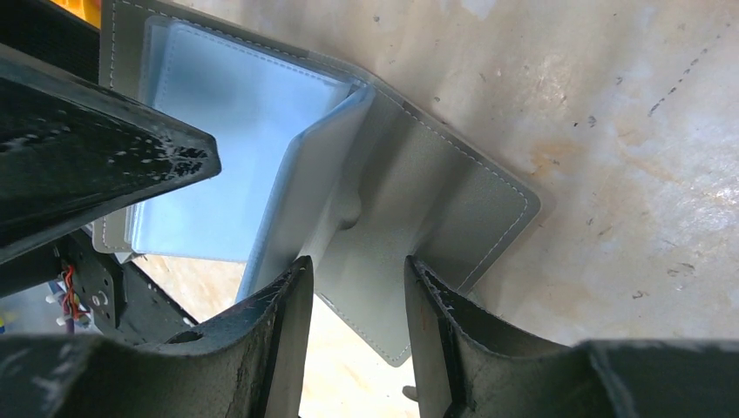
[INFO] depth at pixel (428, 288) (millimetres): 106
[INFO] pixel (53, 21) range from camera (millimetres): 115
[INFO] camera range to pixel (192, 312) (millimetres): 271
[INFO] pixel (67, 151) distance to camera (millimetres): 91
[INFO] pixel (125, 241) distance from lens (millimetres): 153
